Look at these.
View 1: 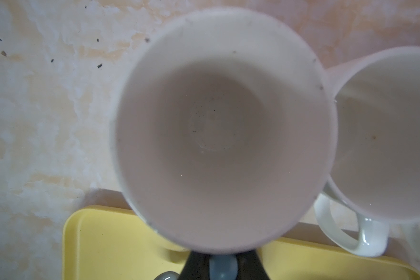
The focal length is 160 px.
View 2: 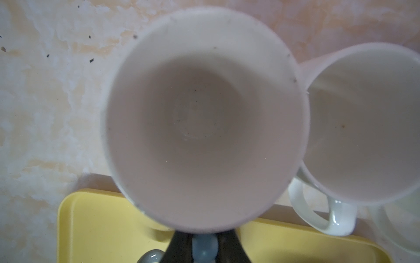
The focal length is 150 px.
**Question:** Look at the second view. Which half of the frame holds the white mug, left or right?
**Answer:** right

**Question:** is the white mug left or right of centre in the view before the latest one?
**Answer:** right

